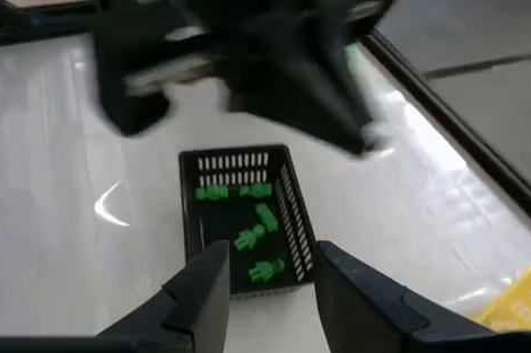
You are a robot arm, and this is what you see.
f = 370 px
**Does the hand's line of travel pass the black basket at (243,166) at a distance of 30 millimetres or less? Yes or no?**
no

**How far forward of the tool tip is the black basket, along the tool axis?**
283 millimetres

